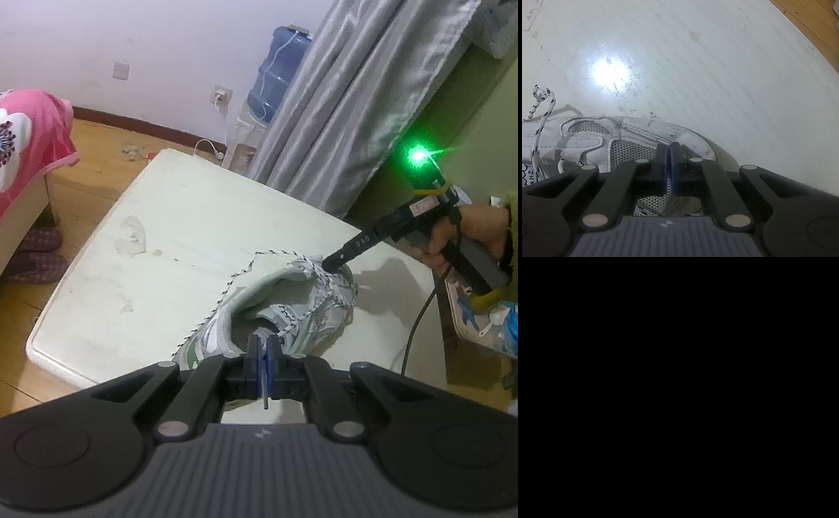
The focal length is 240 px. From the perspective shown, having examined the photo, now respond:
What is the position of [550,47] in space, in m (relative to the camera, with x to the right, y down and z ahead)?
(-0.154, -0.092, 0.247)

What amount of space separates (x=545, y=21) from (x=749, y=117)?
0.869 ft

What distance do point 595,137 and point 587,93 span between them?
99 mm

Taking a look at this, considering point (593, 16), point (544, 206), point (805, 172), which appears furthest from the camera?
point (593, 16)

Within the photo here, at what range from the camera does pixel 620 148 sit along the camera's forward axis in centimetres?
15.5

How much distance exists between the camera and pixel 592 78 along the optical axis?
0.237 meters

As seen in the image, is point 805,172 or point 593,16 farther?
point 593,16

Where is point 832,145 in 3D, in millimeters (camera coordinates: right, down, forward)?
(145, 21, 200)

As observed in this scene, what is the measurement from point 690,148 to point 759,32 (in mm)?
134

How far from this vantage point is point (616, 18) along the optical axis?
236 millimetres

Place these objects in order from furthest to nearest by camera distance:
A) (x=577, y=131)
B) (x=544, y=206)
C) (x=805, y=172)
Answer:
(x=805, y=172) → (x=577, y=131) → (x=544, y=206)

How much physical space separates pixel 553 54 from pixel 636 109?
0.414ft

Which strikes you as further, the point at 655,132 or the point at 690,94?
the point at 690,94

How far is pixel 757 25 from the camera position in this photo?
215mm

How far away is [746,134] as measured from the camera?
213 mm

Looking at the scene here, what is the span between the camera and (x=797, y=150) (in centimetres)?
20.5

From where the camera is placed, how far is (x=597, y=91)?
0.774 ft

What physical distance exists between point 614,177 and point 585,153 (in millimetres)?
74

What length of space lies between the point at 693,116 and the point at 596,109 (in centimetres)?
9.8

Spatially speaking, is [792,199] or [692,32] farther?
[692,32]

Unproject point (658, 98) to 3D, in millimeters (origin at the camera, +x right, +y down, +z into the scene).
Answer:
(-21, -28, 226)

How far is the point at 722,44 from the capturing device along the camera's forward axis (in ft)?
0.719

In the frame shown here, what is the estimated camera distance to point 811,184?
0.202m
